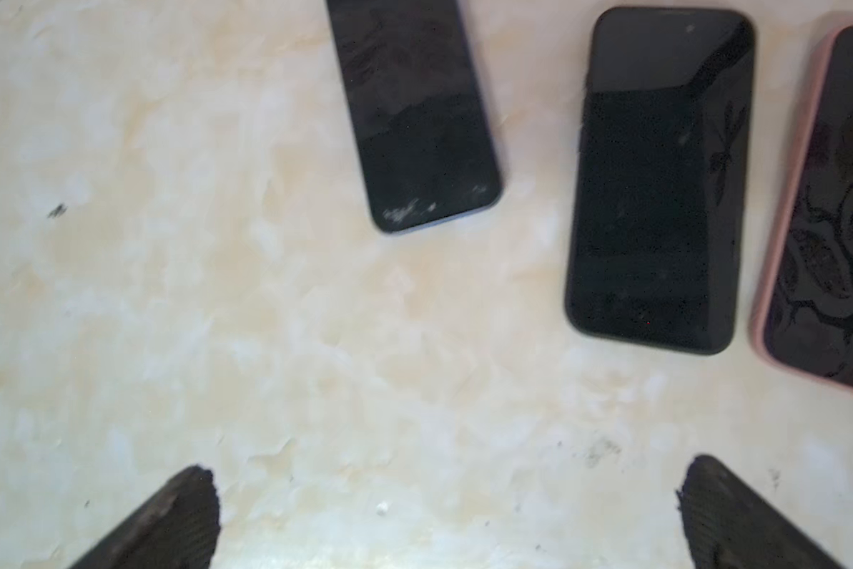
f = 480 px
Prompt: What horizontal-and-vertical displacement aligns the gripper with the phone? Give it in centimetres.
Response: 1.4 cm left; 3.2 cm up

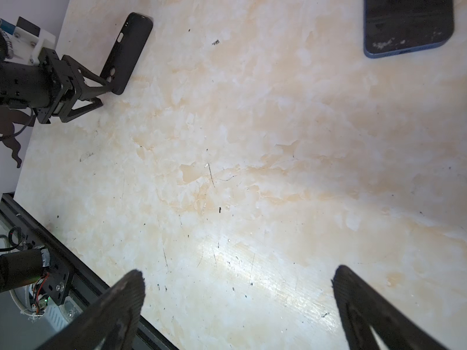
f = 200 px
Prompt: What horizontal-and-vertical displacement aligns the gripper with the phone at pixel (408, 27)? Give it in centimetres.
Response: 17.4 cm right; 11.5 cm up

